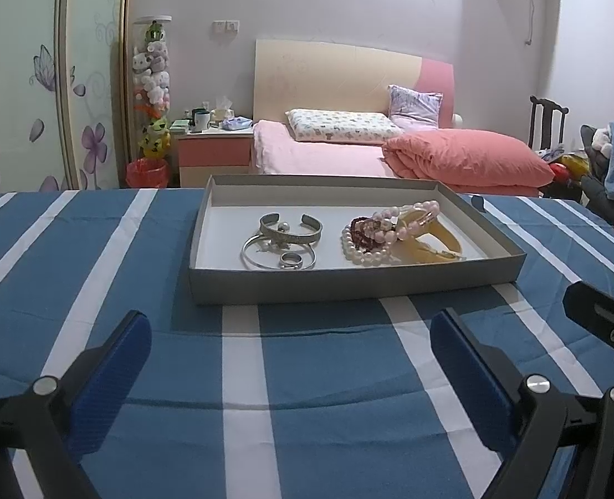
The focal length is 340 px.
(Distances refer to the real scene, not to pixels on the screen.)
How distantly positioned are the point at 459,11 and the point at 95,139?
2.696 meters

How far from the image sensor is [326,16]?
187.8 centimetres

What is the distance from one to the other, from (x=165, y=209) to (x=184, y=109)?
6.424 feet

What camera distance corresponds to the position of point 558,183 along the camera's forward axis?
1887mm

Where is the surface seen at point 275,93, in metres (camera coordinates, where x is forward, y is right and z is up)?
(2.033, -0.198, 1.001)

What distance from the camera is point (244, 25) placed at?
1.820 metres

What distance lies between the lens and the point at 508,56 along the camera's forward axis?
2209mm

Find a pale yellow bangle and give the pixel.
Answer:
(438, 240)

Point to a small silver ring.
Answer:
(292, 259)

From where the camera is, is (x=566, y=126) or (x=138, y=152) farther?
(x=566, y=126)

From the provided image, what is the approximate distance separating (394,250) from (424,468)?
0.233 m

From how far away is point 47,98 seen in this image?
0.990m

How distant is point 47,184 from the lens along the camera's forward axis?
42.71 inches

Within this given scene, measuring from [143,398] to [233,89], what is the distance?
220.7cm

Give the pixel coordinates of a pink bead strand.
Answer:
[404,220]

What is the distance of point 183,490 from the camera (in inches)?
5.33

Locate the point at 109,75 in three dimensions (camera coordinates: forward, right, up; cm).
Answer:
(157.8, -117.4, 101.6)

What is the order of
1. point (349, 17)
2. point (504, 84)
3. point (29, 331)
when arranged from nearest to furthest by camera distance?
point (29, 331)
point (349, 17)
point (504, 84)

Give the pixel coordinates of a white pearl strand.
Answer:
(363,248)

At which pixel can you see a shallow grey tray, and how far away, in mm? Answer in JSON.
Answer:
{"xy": [349, 288], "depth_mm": 275}

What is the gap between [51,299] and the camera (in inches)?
9.24

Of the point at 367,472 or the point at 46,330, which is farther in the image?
the point at 46,330

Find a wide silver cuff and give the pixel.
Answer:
(291, 229)
